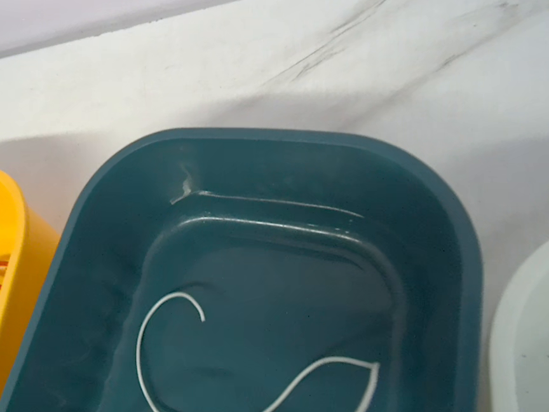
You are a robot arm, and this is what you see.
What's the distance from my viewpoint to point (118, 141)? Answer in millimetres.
about 289 mm

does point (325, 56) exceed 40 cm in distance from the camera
no

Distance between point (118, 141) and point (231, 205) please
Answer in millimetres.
about 110 mm

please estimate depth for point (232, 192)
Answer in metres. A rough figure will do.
about 0.23 m

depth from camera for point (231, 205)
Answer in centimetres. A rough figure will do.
about 24 cm

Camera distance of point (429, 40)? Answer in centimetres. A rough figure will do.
about 28 cm

